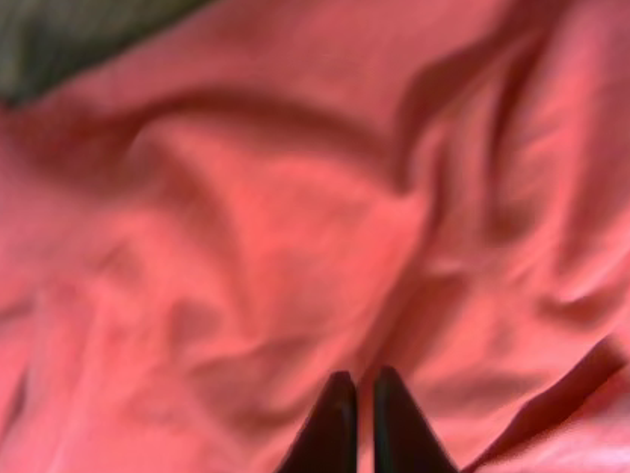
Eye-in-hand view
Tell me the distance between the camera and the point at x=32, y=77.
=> 16.0 cm
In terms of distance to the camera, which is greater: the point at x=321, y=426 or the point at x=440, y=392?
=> The point at x=440, y=392
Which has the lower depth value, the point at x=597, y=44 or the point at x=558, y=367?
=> The point at x=597, y=44
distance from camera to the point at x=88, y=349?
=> 18.7 cm
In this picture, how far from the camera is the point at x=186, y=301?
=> 17.3 cm
